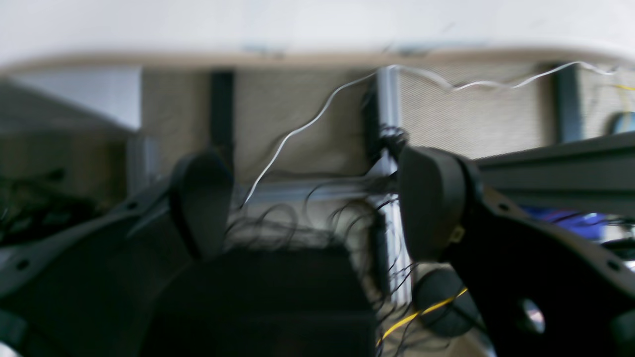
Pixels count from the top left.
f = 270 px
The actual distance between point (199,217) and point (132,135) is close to 89.8 cm.
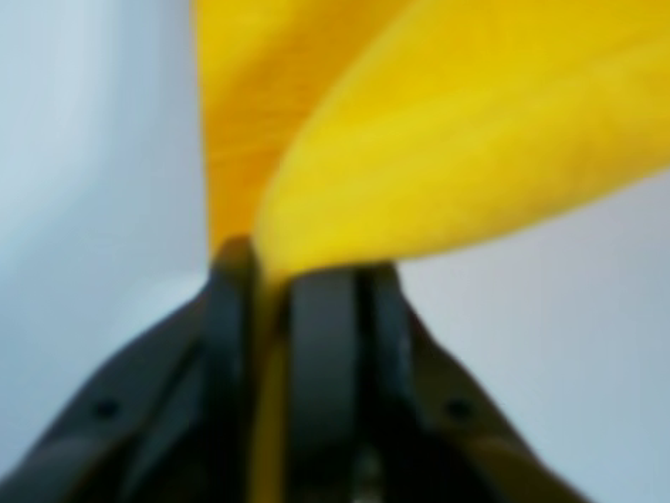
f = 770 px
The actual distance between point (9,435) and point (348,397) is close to 16.2 cm.
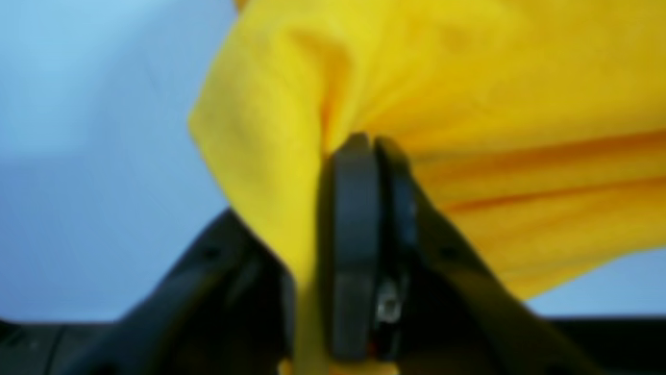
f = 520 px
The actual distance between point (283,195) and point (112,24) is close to 13.6 cm.
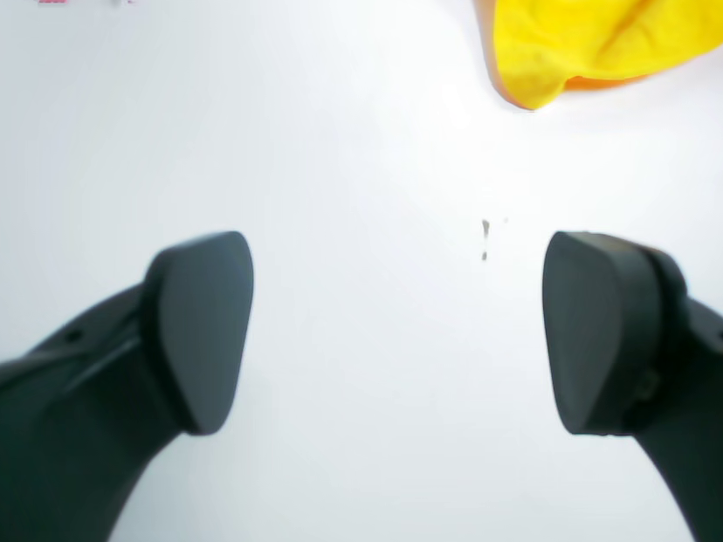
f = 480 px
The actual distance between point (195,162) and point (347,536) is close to 20.2 cm.
